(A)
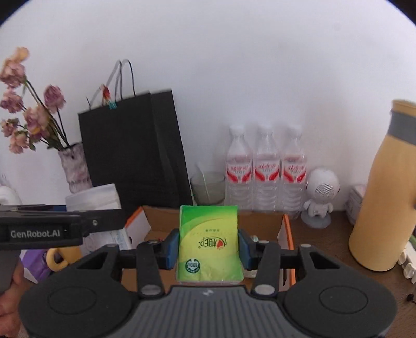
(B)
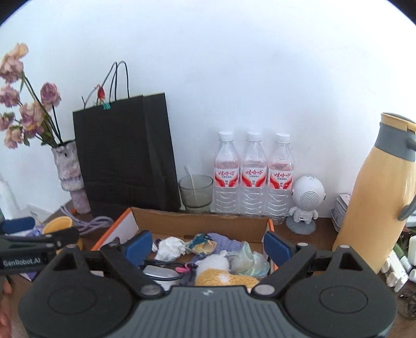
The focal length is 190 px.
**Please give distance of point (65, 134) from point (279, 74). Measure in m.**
0.699 metres.

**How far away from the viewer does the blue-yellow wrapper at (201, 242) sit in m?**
0.369 metres.

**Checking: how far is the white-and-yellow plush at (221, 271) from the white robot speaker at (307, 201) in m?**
0.258 metres.

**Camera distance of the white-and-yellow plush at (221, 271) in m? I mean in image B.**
0.267 metres.

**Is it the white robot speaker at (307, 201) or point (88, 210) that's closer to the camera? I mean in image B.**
The white robot speaker at (307, 201).

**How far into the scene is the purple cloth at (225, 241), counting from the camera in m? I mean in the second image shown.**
0.399 metres.

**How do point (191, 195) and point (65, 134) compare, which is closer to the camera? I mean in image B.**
Point (191, 195).

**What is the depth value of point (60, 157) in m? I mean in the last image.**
0.439 metres.

